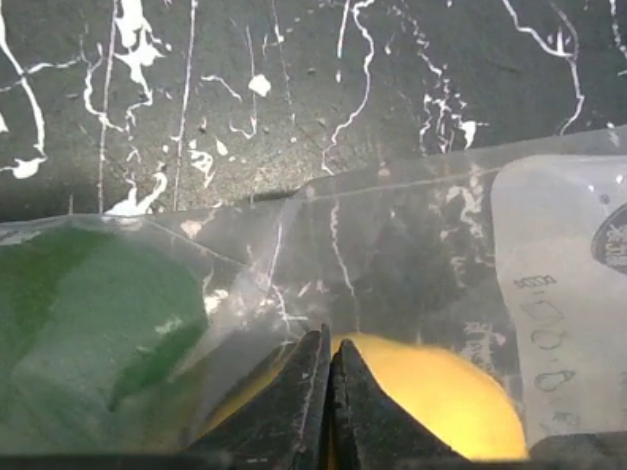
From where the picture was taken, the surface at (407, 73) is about 21.2 cm away.
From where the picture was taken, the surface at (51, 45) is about 17.6 cm away.
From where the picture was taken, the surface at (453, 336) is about 22.3 cm away.
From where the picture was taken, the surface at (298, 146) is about 20.0 cm away.
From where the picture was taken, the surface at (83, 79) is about 17.9 cm away.
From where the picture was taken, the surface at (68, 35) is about 17.7 cm away.
